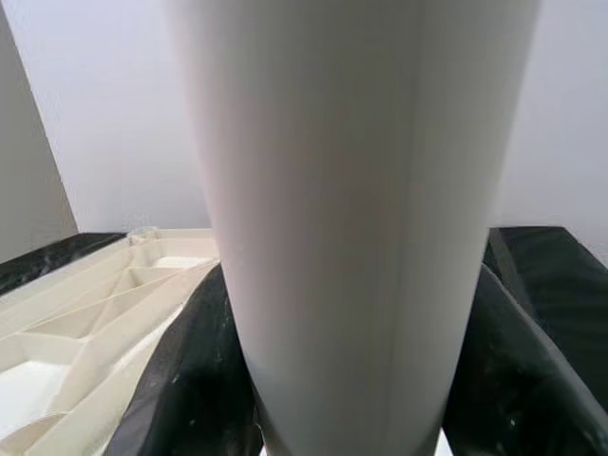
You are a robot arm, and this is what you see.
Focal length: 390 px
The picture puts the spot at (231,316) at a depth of 6.3cm.
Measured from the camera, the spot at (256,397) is 6.4cm away.
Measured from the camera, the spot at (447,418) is 6.5cm away.
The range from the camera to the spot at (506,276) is 44.1cm.
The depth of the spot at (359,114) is 4.5cm.
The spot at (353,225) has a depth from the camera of 5.2cm.
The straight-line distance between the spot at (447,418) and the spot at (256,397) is 3.3cm.
